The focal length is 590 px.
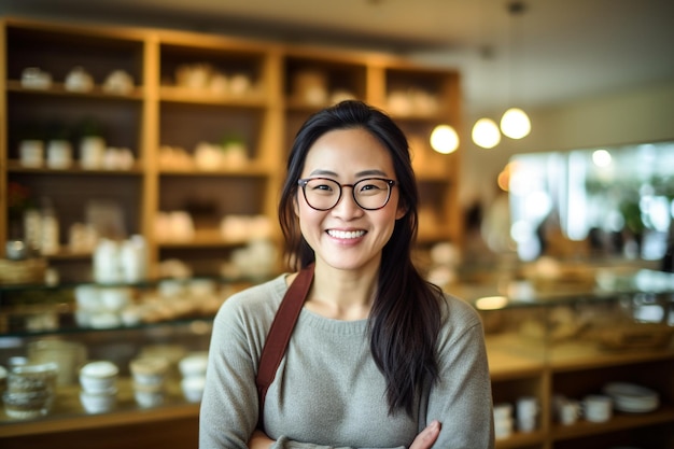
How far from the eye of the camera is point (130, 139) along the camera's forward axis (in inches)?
192

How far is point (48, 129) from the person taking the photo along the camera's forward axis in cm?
446

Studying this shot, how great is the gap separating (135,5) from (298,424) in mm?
4234

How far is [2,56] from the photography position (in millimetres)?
4105

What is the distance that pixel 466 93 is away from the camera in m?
8.35

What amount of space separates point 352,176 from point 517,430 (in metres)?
1.69

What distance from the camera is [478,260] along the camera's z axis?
5305 mm

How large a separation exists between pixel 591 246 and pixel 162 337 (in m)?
7.15

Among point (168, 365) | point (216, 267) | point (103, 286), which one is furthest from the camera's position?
point (216, 267)

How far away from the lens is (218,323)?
1.42m

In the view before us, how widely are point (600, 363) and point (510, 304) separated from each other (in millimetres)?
575

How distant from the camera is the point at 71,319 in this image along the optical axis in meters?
2.10

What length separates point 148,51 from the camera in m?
4.46

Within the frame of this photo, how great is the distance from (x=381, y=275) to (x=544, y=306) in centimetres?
129

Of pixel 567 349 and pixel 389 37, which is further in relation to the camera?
pixel 389 37

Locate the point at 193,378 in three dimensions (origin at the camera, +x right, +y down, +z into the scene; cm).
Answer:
(-51, 54, 209)

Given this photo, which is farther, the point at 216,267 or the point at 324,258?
the point at 216,267

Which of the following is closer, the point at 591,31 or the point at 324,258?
the point at 324,258

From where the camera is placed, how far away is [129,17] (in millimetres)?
4992

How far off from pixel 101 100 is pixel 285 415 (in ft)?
12.8

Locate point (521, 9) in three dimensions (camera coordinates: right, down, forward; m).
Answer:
(1.45, -1.70, 4.68)

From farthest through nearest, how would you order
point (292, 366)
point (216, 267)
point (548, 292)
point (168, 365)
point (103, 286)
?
point (216, 267), point (548, 292), point (103, 286), point (168, 365), point (292, 366)

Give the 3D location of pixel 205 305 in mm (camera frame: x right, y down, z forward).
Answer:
(-588, 360, 2648)
